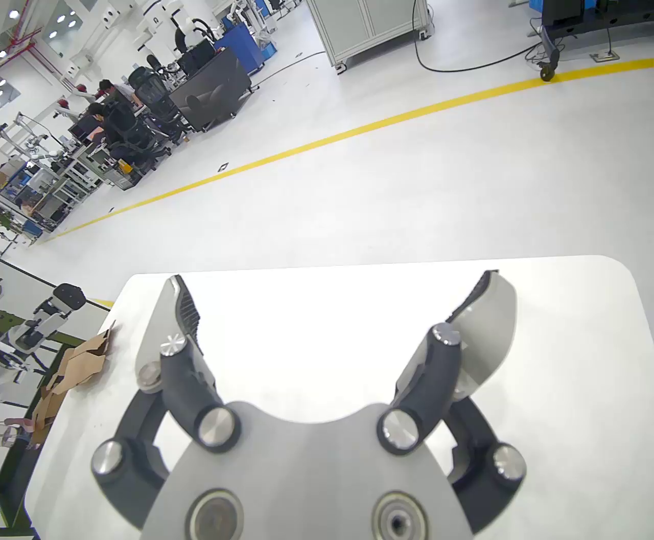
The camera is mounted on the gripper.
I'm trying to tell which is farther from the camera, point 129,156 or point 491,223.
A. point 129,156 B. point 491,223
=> A
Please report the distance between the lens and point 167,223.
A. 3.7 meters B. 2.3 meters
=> B
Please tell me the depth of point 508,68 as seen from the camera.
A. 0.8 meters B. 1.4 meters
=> B
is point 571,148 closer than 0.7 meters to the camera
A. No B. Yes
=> A
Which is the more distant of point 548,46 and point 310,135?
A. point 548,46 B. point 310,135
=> B
